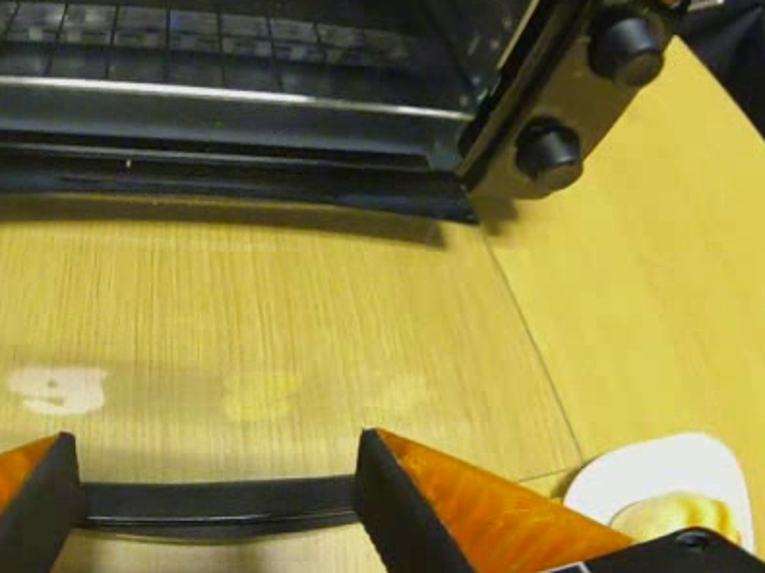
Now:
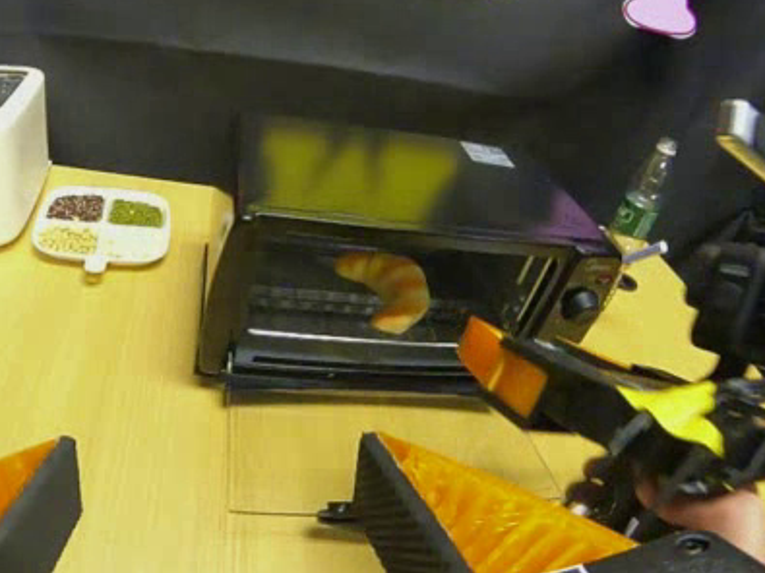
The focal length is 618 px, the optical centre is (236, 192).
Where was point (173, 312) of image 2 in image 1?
out of view
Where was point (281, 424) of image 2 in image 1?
[32, 259]
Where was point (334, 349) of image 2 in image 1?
[135, 112]
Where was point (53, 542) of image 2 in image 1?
on the gripper
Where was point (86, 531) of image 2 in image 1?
out of view
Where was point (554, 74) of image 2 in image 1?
out of view
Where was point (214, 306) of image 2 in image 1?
out of view
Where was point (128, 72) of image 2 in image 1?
out of view
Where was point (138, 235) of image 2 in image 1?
out of view
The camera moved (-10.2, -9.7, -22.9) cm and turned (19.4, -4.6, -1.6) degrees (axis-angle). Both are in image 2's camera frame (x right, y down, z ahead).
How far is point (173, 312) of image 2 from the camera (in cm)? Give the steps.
In image 1: out of view, so can't triangulate
Depth by eye ≈ 56.5 cm
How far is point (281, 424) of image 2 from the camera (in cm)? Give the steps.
In image 1: (32, 259)
Lens distortion: too large to triangulate
Depth by eye ≈ 45.2 cm
